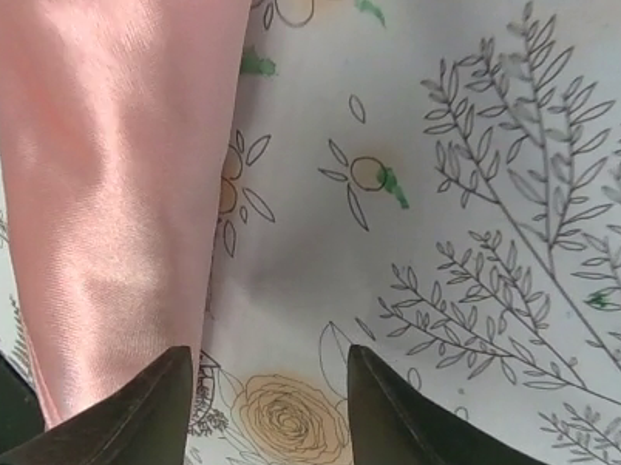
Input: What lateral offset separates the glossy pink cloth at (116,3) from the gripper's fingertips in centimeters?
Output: left 2.7 cm
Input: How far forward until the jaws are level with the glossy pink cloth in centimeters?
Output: 2.5 cm
